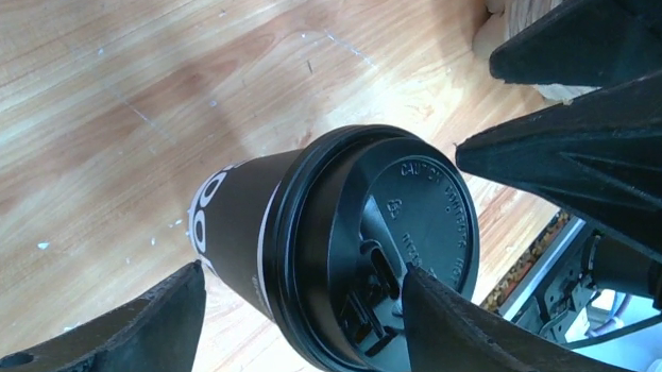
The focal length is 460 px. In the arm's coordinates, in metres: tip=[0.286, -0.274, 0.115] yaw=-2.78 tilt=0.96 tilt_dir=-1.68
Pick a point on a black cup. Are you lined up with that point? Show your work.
Black cup: pixel (320, 218)
Spot straight below the gripper: (303, 273)
Error right in the image ≈ -0.003 m
Error up in the image ≈ 0.019 m
Image right, in the arm's axes = (cos(yaw), sin(yaw)) = (cos(-2.78), sin(-2.78)) = (-0.935, -0.354)
Image up, in the arm's axes = (-sin(yaw), cos(yaw)) = (0.354, -0.935)
Move = error right × image right + error up × image up = -0.003 × (-0.935, -0.354) + 0.019 × (0.354, -0.935) = (0.010, -0.017) m
Target = tip + move = (0.286, -0.274) + (0.010, -0.017) = (0.296, -0.291) m
Distance to move = √(0.010² + (-0.017)²) = 0.01972 m
Lined up (within 0.02 m)? 0.01972 < 0.02, so yes
